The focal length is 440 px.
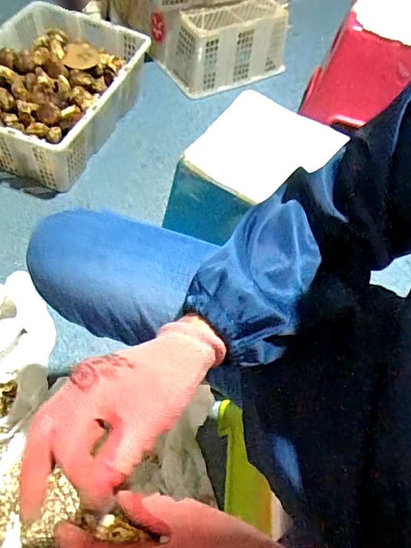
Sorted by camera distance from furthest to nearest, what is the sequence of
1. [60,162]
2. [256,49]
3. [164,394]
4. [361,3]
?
[256,49] → [361,3] → [60,162] → [164,394]

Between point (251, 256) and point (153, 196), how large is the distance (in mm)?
758

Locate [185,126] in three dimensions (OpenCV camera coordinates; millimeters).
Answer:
(-60, -414, 1274)

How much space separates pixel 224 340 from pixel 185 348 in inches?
1.29

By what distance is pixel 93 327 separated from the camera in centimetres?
46.8

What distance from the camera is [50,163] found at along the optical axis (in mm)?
990

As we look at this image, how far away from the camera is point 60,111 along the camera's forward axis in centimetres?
103.0

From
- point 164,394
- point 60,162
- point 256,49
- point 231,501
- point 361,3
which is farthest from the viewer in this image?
point 256,49

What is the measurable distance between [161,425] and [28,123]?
0.944 meters

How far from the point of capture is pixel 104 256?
444mm

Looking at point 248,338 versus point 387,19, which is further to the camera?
point 387,19

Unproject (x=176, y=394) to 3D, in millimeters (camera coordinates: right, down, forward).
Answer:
(-20, 83, 300)

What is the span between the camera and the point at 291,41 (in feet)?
5.193

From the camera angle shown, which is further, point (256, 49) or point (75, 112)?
point (256, 49)

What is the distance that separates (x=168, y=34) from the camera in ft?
4.223

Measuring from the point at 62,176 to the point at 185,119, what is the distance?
0.429m

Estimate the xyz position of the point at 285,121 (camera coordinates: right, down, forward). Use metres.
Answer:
(0.141, -0.270, 0.816)

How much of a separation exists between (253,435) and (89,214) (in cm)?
28.3

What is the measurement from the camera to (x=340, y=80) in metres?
1.127

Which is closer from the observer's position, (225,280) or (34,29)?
(225,280)

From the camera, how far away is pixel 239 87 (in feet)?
4.410

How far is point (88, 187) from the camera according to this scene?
3.501ft

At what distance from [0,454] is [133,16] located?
4.274 feet
